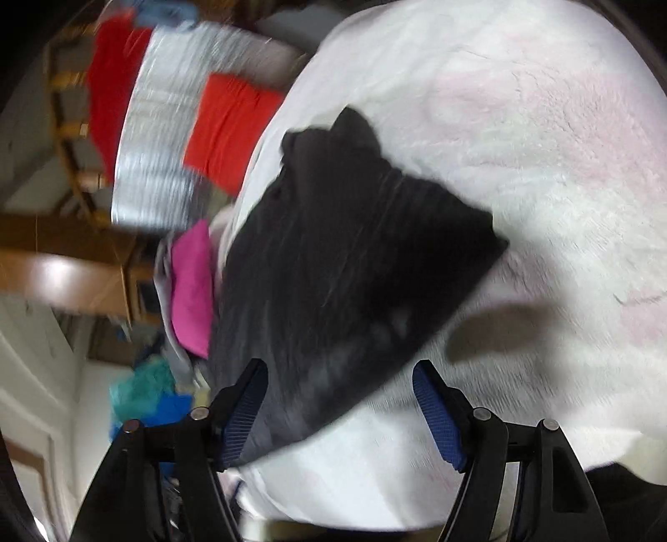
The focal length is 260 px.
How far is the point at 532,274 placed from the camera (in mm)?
110

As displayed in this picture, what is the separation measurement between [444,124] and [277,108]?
0.677m

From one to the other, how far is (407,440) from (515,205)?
17.7 centimetres

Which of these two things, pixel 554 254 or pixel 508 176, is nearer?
pixel 554 254

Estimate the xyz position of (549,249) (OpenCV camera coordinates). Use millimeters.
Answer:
(113, -24, 102)

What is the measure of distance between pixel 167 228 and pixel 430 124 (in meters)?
1.239

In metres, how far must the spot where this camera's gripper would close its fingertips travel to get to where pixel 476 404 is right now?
0.085

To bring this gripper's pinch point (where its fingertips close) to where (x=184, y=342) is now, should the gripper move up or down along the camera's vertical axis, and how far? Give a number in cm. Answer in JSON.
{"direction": "down", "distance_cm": 11.8}

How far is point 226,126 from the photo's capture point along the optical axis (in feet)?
2.219

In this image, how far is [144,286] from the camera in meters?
0.971

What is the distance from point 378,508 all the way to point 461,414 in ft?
0.623

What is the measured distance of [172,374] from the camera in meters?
0.878

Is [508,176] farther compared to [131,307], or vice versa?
[131,307]

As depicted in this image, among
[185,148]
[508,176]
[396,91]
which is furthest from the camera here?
[185,148]

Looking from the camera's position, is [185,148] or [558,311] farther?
[185,148]

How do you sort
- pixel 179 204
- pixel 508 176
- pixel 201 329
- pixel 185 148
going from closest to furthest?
pixel 508 176 < pixel 201 329 < pixel 185 148 < pixel 179 204

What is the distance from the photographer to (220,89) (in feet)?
1.986

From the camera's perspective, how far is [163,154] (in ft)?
2.454

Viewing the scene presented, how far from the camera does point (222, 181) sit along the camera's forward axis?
2.654 feet

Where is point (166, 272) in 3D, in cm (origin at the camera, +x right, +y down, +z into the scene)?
(-48.7, -5.8, 61.6)

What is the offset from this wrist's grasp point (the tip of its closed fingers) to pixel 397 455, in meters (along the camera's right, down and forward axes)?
(0.046, 0.091, 0.041)

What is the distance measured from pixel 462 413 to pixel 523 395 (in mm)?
64

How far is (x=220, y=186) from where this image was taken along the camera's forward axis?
81.8 centimetres

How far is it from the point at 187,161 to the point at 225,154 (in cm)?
23.1

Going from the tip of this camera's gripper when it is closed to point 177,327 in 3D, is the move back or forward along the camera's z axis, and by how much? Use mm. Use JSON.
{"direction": "forward", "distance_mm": 536}

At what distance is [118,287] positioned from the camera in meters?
0.900

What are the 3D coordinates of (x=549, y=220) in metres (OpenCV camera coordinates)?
(0.116, -0.040, 0.102)
